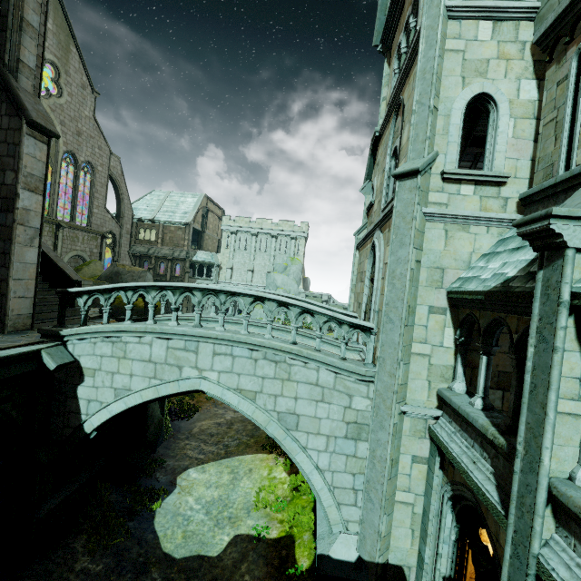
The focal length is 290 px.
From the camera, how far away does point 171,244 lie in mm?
45000

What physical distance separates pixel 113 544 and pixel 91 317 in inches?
297

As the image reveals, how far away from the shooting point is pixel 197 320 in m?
8.01

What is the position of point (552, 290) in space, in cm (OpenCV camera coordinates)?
(336, 1, 373)

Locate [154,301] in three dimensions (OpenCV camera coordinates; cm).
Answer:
(-381, 32, 816)

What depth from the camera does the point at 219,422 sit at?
55.1 ft

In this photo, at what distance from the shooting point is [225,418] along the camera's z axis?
1731cm

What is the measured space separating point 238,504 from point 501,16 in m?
16.4

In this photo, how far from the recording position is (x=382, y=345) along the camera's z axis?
699cm

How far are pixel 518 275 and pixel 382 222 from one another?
4.75 m

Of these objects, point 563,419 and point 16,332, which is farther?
point 16,332

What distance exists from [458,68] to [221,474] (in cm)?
1560

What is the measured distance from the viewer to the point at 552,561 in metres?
3.43

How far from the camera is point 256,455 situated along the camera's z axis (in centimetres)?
1327

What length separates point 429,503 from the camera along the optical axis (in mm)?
6730

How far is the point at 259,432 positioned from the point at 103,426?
29.4 ft

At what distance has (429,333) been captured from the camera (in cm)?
702

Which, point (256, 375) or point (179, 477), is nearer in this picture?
point (256, 375)

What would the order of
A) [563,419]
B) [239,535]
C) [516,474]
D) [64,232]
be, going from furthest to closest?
[64,232] > [239,535] > [516,474] > [563,419]

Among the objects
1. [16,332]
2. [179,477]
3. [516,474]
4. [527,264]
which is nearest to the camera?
[516,474]

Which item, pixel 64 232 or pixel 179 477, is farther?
pixel 64 232

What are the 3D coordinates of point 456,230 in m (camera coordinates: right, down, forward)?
(3.96, -1.44, 6.95)

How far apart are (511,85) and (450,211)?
3279mm
